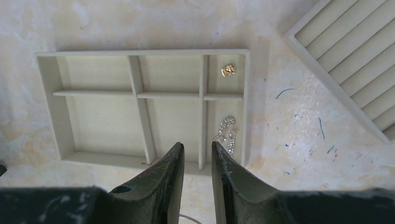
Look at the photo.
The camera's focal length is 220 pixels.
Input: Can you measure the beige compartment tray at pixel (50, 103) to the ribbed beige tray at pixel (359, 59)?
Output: 321mm
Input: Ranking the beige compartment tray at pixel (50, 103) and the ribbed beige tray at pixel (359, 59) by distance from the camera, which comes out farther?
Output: The beige compartment tray
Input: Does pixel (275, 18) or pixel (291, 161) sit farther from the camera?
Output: Pixel (291, 161)
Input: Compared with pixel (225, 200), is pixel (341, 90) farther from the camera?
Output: Yes
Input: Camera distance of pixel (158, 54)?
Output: 217mm
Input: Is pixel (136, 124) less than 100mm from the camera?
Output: No
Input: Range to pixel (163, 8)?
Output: 224mm
